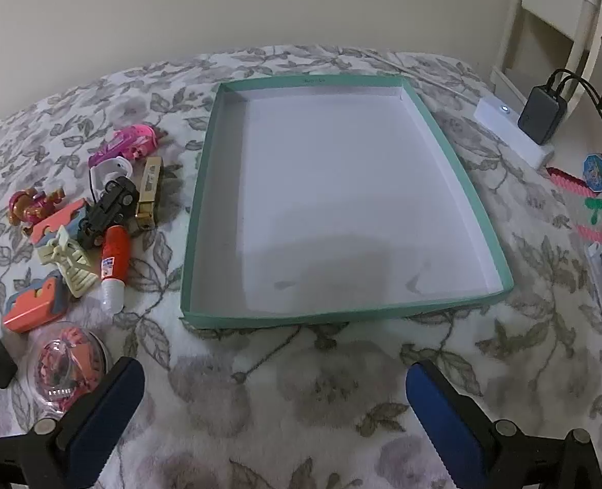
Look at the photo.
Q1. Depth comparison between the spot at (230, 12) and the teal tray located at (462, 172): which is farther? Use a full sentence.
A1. Comparing the teal tray located at (462, 172) and the spot at (230, 12), the more distant object is the spot at (230, 12).

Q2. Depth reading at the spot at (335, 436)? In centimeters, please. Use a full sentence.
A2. Along the camera's viewing axis, the spot at (335, 436) is 16.6 centimeters out.

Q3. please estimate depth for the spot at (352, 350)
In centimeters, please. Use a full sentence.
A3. Seen from the camera, the spot at (352, 350) lies at a depth of 19.7 centimeters.

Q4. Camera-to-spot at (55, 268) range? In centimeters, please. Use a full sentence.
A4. The camera sees the spot at (55, 268) at a depth of 23.3 centimeters.

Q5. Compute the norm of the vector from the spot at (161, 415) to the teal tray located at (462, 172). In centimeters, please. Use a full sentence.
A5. The estimated distance from the teal tray located at (462, 172) to the spot at (161, 415) is 30.7 centimeters.

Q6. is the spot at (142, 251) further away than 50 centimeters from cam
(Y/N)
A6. N

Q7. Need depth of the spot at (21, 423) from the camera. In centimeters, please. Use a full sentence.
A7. The spot at (21, 423) has a depth from the camera of 14.9 centimeters.

